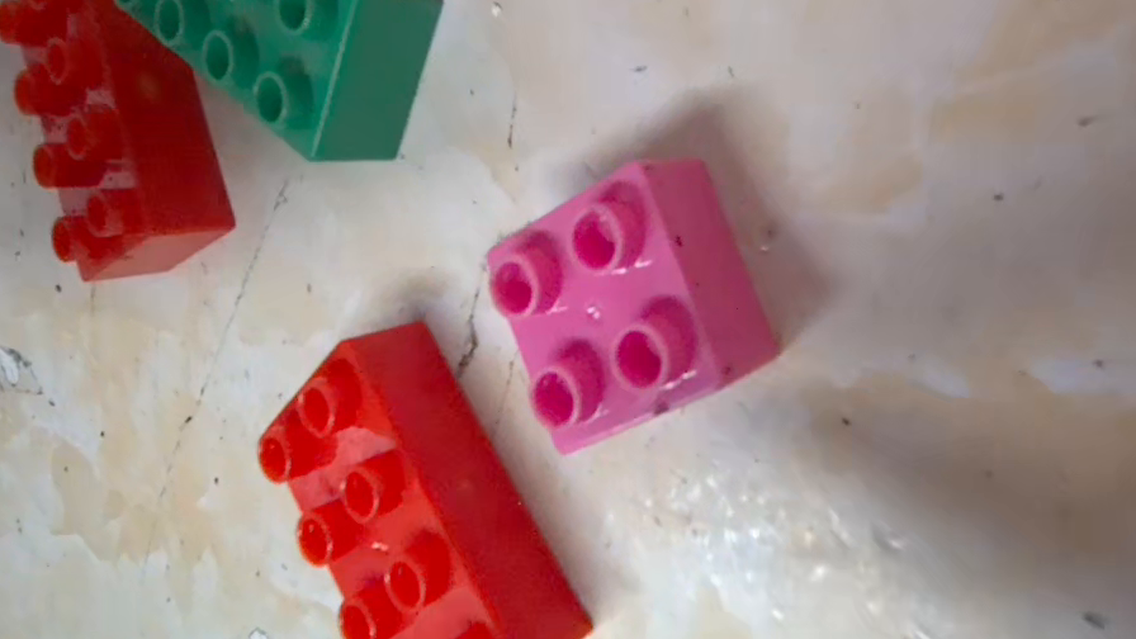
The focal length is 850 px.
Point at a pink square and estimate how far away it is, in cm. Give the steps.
Pixel: (630, 301)
Edges: (516, 345), (738, 248)
Size in pixels = √((738 − 516)² + (345 − 248)²) = 242 px
True size ≈ 3.7 cm
Distance from the camera = focal length × true size ÷ size in pixels = 850 × 3.7 ÷ 242 = 13.0 cm
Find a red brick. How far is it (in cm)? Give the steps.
Pixel: (421, 524)
Edges: (332, 575), (510, 476)
Size in pixels = √((510 − 332)² + (575 − 476)²) = 204 px
True size ≈ 3.8 cm
Distance from the camera = focal length × true size ÷ size in pixels = 850 × 3.8 ÷ 204 = 15.8 cm
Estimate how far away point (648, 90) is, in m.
0.141
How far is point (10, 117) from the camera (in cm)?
24.5
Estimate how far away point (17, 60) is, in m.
0.240
